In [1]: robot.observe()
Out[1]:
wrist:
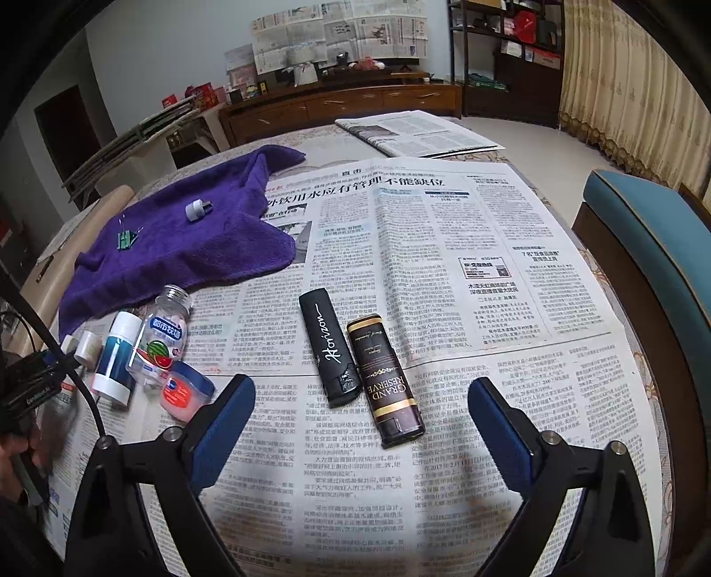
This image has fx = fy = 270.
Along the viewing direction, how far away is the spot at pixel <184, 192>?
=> About 13.3 inches.
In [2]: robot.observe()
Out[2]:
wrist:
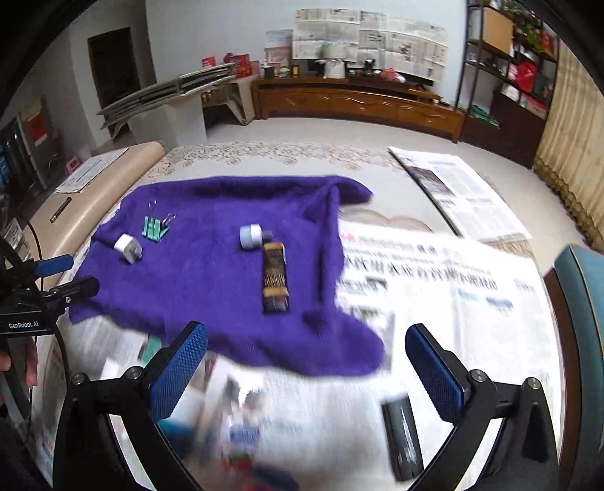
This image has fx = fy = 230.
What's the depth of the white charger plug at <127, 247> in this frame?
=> It's roughly 9.2 inches from the lens.
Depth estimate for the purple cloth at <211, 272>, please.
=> Roughly 9.3 inches.
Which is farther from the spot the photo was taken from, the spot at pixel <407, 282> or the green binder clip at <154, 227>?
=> The more distant is the green binder clip at <154, 227>.
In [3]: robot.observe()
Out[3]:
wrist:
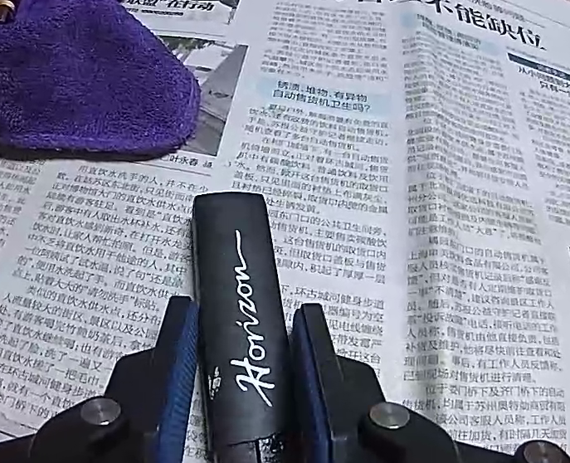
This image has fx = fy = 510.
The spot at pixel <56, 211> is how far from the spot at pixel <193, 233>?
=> Roughly 1.8 inches.
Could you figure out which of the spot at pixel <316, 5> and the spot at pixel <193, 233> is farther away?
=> The spot at pixel <316, 5>, it's more distant.
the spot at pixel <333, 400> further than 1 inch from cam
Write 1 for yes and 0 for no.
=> 1
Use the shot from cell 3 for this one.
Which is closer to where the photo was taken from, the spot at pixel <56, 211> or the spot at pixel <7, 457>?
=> The spot at pixel <7, 457>, I think.
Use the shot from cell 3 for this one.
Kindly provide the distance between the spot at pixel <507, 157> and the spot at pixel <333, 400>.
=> About 5.1 inches.
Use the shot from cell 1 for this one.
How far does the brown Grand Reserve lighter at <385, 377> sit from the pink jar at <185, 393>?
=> Somewhere around 5.0 inches.
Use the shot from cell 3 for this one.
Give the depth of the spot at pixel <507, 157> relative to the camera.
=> Approximately 6.9 inches.
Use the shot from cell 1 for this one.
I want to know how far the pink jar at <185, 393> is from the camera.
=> The depth is 5.5 inches.
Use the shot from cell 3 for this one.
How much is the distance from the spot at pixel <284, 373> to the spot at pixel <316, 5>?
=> Roughly 6.6 inches in a straight line.
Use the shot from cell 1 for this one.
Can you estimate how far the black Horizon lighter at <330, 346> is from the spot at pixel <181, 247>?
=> Best guess: 6.6 inches.
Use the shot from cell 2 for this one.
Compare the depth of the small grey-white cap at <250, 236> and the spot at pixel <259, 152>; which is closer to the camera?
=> the small grey-white cap at <250, 236>
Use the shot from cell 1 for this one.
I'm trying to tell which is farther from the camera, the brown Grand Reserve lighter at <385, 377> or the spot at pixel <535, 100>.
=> My answer is the spot at pixel <535, 100>.
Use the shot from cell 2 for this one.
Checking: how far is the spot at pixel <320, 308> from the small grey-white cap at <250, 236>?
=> roughly 4.5 inches
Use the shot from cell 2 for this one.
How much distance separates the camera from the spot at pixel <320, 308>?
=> Somewhere near 6.8 inches.
